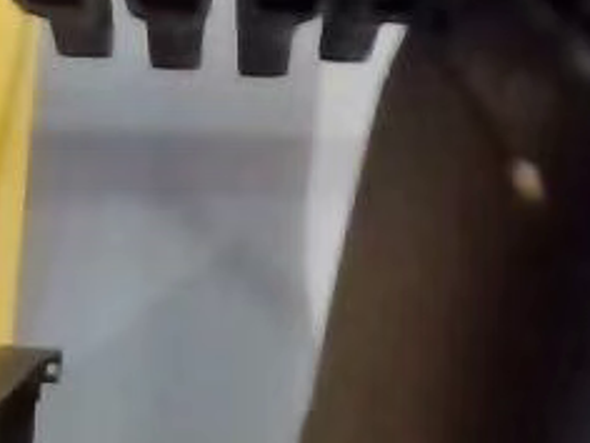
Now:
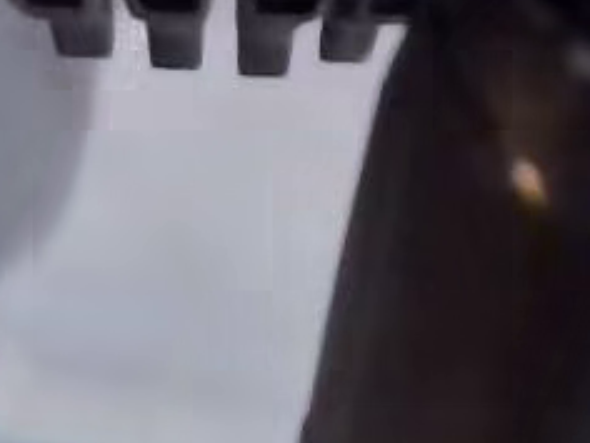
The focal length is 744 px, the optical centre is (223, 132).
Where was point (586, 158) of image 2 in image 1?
on the gripper
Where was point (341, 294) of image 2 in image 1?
on the gripper
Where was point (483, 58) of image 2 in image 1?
on the gripper
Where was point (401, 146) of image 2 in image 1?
on the gripper
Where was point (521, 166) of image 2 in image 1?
on the gripper
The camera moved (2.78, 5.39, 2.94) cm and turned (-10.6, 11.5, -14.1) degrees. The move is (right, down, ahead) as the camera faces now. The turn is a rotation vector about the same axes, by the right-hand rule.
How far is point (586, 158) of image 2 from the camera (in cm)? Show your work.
Same point in image 1: it moves with the camera, so can't triangulate
Depth by eye ≈ 4.4 cm
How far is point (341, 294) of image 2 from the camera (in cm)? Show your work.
Same point in image 1: it moves with the camera, so can't triangulate
Depth by eye ≈ 6.2 cm
